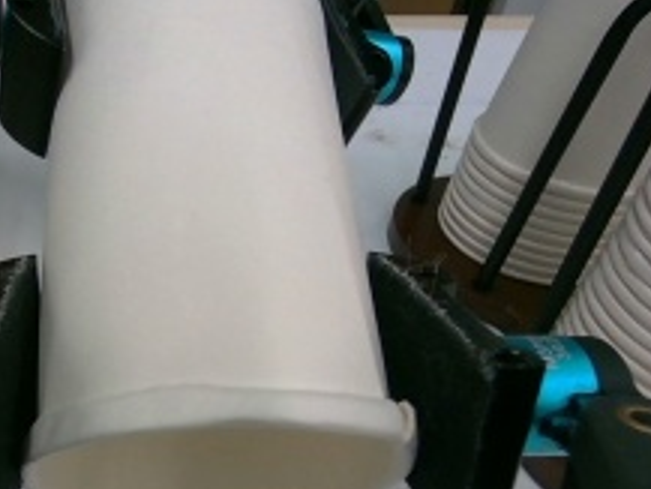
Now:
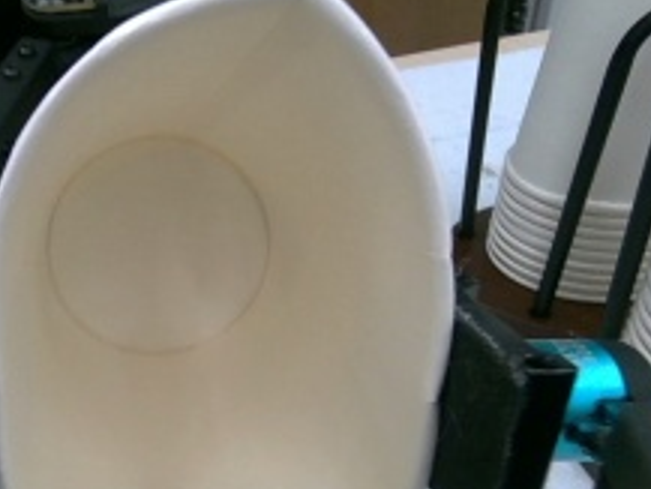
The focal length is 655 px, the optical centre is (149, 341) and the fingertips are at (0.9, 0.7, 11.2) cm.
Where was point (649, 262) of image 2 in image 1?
[604, 246]
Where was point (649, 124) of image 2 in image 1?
[637, 102]
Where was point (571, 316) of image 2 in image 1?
[512, 293]
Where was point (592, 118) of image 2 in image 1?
[574, 94]
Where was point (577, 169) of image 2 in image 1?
[548, 145]
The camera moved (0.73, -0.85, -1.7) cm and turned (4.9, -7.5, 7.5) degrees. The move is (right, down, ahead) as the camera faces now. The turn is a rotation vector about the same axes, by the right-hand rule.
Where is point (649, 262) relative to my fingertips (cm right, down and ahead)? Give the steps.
Match in image 1: (604, 246)
Lens distortion: small
Without the rotation = (604, 246) rotated by (-4.9, 7.5, -7.5) degrees = (722, 226)
Disparity in x = 722 - 649 = 73 px
Pixels from centre = 722 - 149 = 573 px
Depth = (focal length · move right - pixels from centre · move ahead) / disparity = (655 · 0.73 - 573 · (-1.7)) / 73 = (478.15 - (-974.1)) / 73 = 1452.25 / 73 = 19.9 cm
Right of the camera ≈ 15.4 cm
Down from the camera ≈ -2.4 cm
Offset = (right, down, depth) - fingertips = (15.4, -2.4, 19.9) - (0.9, 0.7, 11.2) = (14.5, -3.1, 8.7) cm
If I closed now, would that point be between the fingertips? no
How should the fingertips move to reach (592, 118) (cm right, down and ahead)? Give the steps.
Match in image 1: (574, 94)
Lens distortion: small
Without the rotation = (574, 94) rotated by (-4.9, 7.5, -7.5) degrees = (654, 74)
Disparity in x = 654 - 592 = 62 px
Pixels from centre = 654 - 149 = 505 px
Depth = (focal length · move right - pixels from centre · move ahead) / disparity = (655 · 0.73 - 505 · (-1.7)) / 62 = (478.15 - (-858.5)) / 62 = 1336.65 / 62 = 21.6 cm
Right of the camera ≈ 14.8 cm
Down from the camera ≈ -7.4 cm
Offset = (right, down, depth) - fingertips = (14.8, -7.4, 21.6) - (0.9, 0.7, 11.2) = (13.9, -8.1, 10.4) cm
If I closed now, would that point be between the fingertips? no
